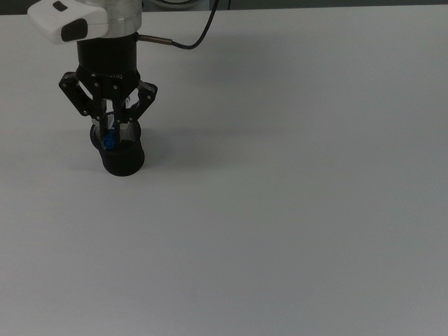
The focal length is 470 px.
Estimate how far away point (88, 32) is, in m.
0.536
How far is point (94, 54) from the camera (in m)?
0.576
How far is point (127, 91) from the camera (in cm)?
63.8
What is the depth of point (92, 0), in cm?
52.2
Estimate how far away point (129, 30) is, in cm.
56.0
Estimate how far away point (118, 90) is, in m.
0.628
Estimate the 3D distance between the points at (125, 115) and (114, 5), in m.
0.177
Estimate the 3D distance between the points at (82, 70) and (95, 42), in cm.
6.7
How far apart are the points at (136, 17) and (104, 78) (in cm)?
10.5
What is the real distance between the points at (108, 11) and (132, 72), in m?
0.100
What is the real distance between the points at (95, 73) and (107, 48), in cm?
4.1
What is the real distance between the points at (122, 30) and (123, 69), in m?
0.056
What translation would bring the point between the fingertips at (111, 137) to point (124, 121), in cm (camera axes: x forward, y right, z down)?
-3.2, 2.7, -2.0
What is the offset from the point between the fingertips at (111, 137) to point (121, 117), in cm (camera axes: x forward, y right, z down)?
-4.1, 2.4, -2.4
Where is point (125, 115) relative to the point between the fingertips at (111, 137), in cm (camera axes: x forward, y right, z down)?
-3.7, 2.9, -2.7
